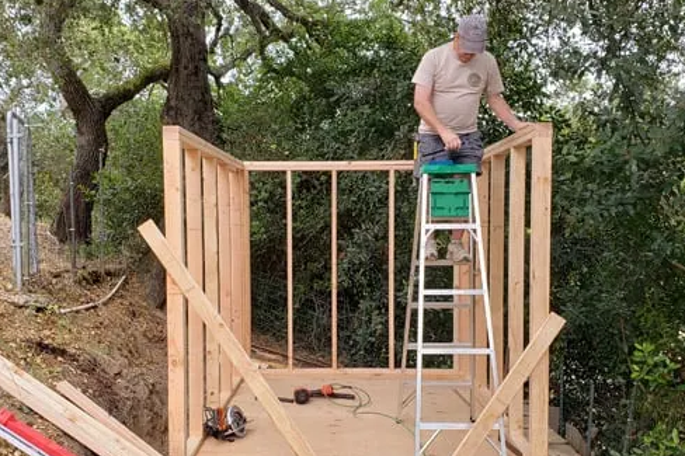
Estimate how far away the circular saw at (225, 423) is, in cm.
461.3
